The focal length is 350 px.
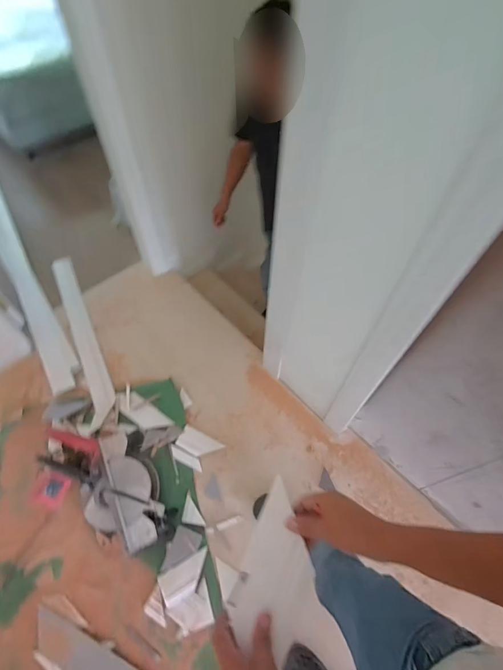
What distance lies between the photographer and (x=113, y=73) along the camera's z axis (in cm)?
117.6

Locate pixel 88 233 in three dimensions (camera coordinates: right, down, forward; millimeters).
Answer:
(-1119, -695, 2371)

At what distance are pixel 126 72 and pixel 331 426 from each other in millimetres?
1522

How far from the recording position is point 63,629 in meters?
1.11

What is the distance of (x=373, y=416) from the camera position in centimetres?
129.7

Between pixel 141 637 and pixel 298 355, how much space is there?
1069 mm

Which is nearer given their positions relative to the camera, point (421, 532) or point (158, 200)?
point (421, 532)

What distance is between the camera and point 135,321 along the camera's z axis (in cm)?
176.6

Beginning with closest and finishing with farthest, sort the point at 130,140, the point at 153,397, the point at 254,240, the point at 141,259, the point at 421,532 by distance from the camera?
1. the point at 421,532
2. the point at 130,140
3. the point at 153,397
4. the point at 141,259
5. the point at 254,240

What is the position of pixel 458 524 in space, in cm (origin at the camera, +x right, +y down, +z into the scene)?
(74.9, 68.7, 125.0)

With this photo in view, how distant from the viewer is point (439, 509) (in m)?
1.29

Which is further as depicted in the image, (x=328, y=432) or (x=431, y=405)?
(x=328, y=432)

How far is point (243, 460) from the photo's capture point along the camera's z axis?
1425 millimetres

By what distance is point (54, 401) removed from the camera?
1.48 meters

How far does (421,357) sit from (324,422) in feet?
2.17

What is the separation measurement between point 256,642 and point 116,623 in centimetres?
98.2

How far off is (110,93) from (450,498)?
1878 mm

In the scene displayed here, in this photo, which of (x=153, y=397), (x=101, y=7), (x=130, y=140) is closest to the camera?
(x=101, y=7)

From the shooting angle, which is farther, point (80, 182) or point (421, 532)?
point (80, 182)

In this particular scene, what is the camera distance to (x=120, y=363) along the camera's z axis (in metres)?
1.64

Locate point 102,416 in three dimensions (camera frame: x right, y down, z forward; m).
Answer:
(-0.644, 0.355, 1.497)

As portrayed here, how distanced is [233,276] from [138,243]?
65.6 cm

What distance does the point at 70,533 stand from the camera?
122.0 centimetres
